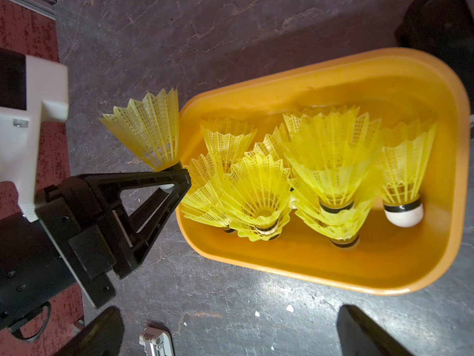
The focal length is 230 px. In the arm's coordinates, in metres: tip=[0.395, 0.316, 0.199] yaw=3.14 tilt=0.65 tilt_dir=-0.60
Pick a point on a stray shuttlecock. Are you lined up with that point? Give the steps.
Stray shuttlecock: pixel (256, 186)
Going straight down, the gripper lands at: (319, 224)
Gap right in the image: about -0.048 m
Gap up in the image: about 0.041 m
Image right, in the arm's axes = (cos(yaw), sin(yaw)) = (cos(3.14), sin(3.14)) = (-1.000, 0.002)
Image up, in the arm's axes = (-sin(yaw), cos(yaw)) = (-0.002, -1.000)
Move = gap right * image right + gap up * image up = -0.048 * (-1.000, 0.002) + 0.041 * (-0.002, -1.000) = (0.048, -0.041) m
Target = tip + move = (0.395, 0.316) + (0.048, -0.041) = (0.443, 0.275) m
Distance to move = sqrt(0.048^2 + (-0.041)^2) = 0.063 m
Lined up (within 0.02 m)? 0.063 >= 0.02, so no
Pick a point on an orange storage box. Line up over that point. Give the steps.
Orange storage box: pixel (399, 83)
Going straight down, the gripper lands at: (319, 224)
Gap right in the image: about 0.060 m
Gap up in the image: about 0.116 m
Image right, in the arm's axes = (cos(yaw), sin(yaw)) = (cos(3.14), sin(3.14)) = (-1.000, 0.002)
Image up, in the arm's axes = (-sin(yaw), cos(yaw)) = (-0.002, -1.000)
Move = gap right * image right + gap up * image up = 0.060 * (-1.000, 0.002) + 0.116 * (-0.002, -1.000) = (-0.060, -0.116) m
Target = tip + move = (0.395, 0.316) + (-0.060, -0.116) = (0.335, 0.200) m
Distance to move = sqrt((-0.060)^2 + (-0.116)^2) = 0.131 m
Lined up before the move (within 0.02 m)? 0.131 >= 0.02, so no
